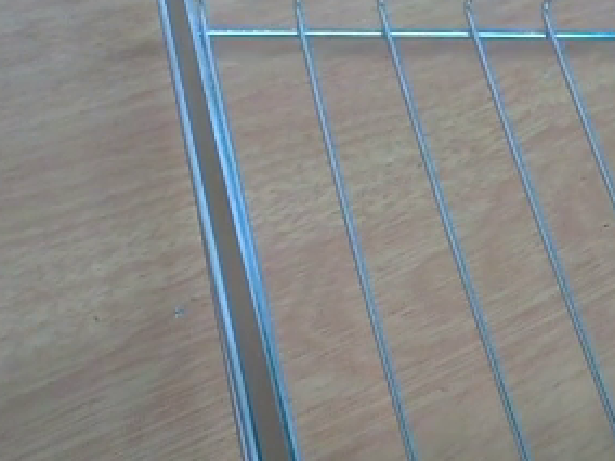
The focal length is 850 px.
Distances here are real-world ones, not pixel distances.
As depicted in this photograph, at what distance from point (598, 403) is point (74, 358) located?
0.516ft

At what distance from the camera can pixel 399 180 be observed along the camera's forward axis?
0.946ft

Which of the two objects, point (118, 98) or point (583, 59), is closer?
point (118, 98)

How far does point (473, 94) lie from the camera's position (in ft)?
1.044

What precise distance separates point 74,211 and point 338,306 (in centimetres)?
8.4

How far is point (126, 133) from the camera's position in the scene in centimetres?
27.4

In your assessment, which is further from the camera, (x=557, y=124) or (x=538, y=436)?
(x=557, y=124)

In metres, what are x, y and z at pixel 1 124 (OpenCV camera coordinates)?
(-0.095, -0.032, 0.265)

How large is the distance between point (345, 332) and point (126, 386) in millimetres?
66

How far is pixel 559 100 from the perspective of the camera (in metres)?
0.327

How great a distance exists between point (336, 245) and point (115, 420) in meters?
0.089

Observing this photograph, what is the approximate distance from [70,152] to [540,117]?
0.552 ft

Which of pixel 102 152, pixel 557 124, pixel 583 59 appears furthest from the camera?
pixel 583 59

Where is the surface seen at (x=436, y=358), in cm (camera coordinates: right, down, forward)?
(3.9, 3.9, 25.4)

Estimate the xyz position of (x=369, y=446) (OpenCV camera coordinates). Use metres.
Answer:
(0.017, 0.061, 0.233)

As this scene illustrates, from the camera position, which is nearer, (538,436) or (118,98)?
(538,436)

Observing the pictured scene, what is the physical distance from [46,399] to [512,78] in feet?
0.679

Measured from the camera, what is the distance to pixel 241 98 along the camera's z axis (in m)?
0.292

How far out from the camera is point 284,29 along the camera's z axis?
314mm

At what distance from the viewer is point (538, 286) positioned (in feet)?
0.910

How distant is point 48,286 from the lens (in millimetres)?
238

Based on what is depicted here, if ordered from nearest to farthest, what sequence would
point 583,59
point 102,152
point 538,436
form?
point 538,436
point 102,152
point 583,59

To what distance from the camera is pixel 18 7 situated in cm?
29.3
